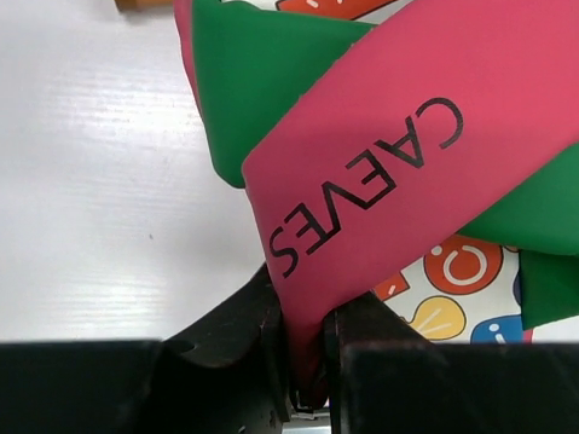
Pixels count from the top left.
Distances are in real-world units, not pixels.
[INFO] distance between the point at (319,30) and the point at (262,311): 0.07 m
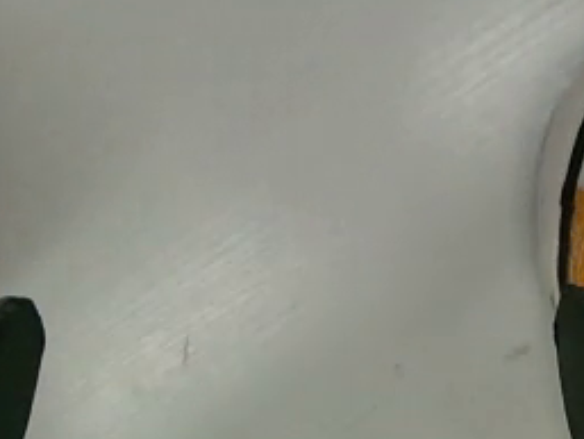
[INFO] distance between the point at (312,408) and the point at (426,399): 0.04 m
